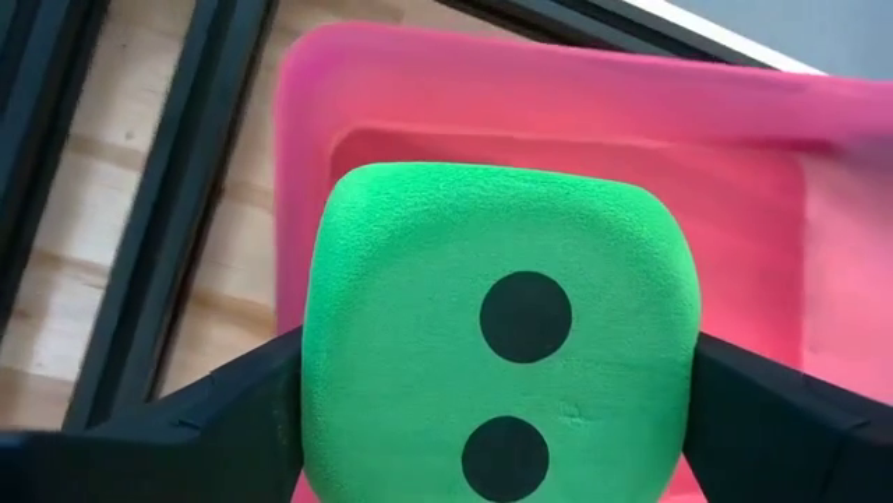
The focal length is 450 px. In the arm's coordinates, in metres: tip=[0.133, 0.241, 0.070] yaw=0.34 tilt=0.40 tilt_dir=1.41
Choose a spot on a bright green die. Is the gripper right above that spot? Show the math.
Bright green die: pixel (503, 363)
Going straight down, the gripper lands at: (491, 334)
Gap right in the picture: about -0.006 m, ignoring height (the point only appears right of the landing spot because of the viewpoint)
Gap up in the picture: about -0.001 m
Picture right, in the arm's axes = (cos(yaw), sin(yaw)) = (cos(0.34), sin(0.34)) = (0.943, 0.333)
Picture up, in the arm's axes = (-sin(yaw), cos(yaw)) = (-0.333, 0.943)
Move = gap right * picture right + gap up * picture up = -0.006 * (0.943, 0.333) + (-0.001) * (-0.333, 0.943) = (-0.005, -0.003) m
Target = tip + move = (0.133, 0.241) + (-0.005, -0.003) = (0.128, 0.238) m
Length of the move = sqrt((-0.005)^2 + (-0.003)^2) = 0.006 m
Lined up (within 0.02 m)? 0.006 < 0.02, so yes
